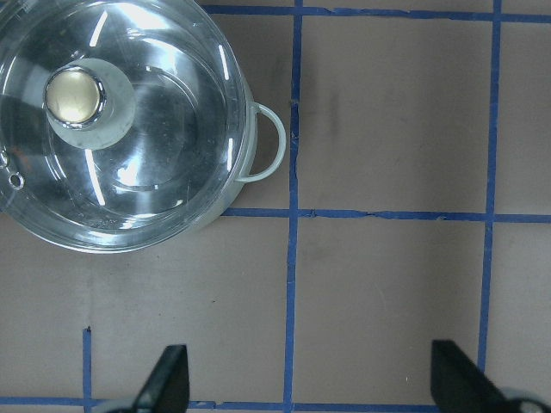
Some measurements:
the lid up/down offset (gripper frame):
11.7 centimetres up.
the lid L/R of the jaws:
Left.
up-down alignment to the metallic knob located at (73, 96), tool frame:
12.0 centimetres up.
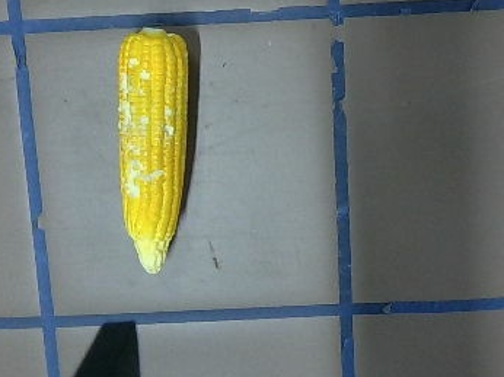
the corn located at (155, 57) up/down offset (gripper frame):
4.7 centimetres up.
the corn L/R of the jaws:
Left.
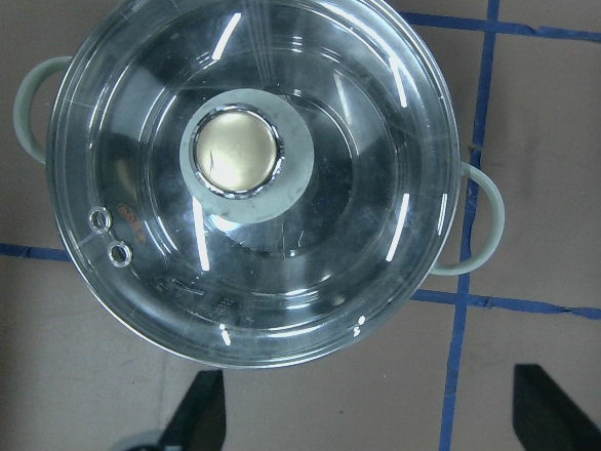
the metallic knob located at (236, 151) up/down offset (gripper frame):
7.5 centimetres up.
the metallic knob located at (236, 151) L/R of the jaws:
Left.
